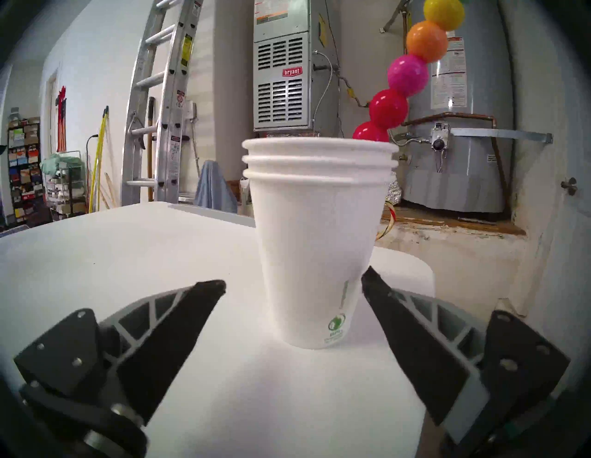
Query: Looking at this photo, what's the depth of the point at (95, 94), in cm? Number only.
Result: 189.3
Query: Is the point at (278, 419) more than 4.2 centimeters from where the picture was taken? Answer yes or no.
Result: yes
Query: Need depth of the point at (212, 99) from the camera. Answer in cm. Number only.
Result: 134.7
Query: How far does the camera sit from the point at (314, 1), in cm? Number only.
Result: 103.2
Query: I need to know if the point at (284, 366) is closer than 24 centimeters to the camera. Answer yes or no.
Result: yes
